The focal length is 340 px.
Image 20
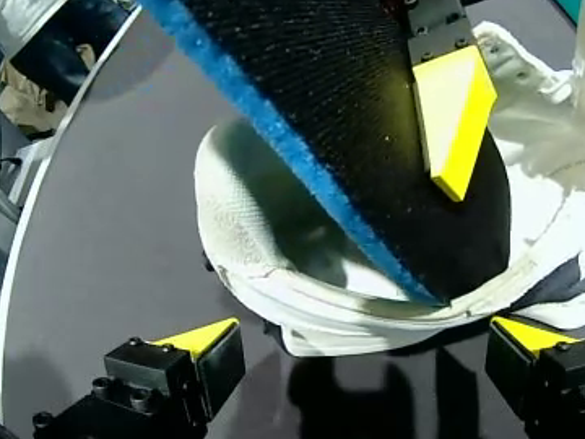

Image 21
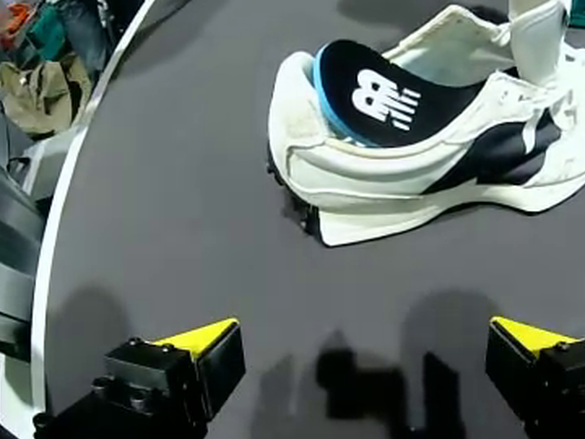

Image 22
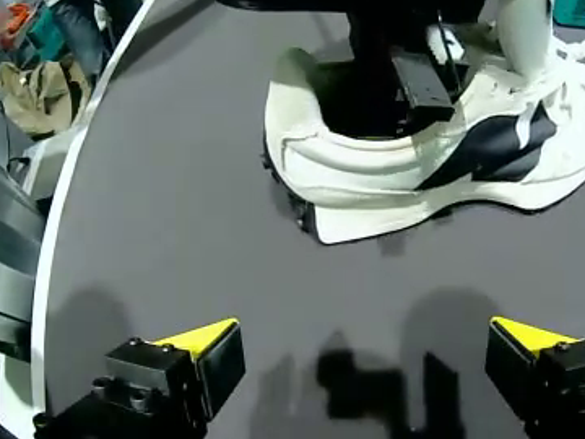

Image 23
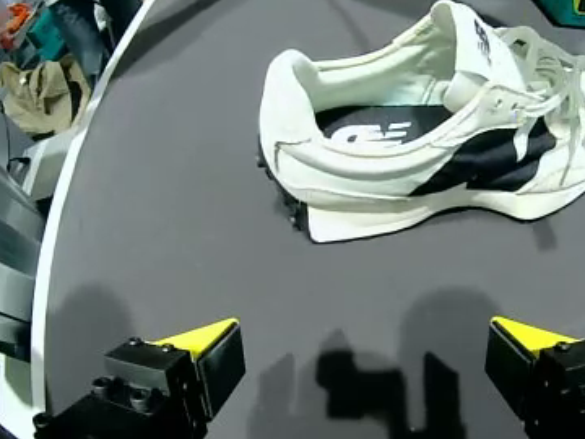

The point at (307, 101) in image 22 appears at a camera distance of 18.6 cm.
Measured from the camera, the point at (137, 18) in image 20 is 46.1 cm away.
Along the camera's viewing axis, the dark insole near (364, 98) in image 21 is 16.2 cm out.
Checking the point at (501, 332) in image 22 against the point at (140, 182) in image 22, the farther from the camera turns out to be the point at (140, 182) in image 22.
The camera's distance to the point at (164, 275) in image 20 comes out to 22.3 cm.
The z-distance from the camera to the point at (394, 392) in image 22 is 19.2 cm.
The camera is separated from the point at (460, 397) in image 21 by 17.8 cm.
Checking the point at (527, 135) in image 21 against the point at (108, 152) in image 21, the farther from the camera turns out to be the point at (108, 152) in image 21.
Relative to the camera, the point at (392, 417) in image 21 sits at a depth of 18.5 cm.
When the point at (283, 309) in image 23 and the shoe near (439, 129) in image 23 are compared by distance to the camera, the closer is the shoe near (439, 129) in image 23.
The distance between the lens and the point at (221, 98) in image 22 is 33.9 cm.
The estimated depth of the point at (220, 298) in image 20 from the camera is 20.6 cm.
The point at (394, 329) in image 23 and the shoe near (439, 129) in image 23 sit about 12.8 cm from each other.
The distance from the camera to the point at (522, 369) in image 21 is 6.9 cm.
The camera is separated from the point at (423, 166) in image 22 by 17.7 cm.
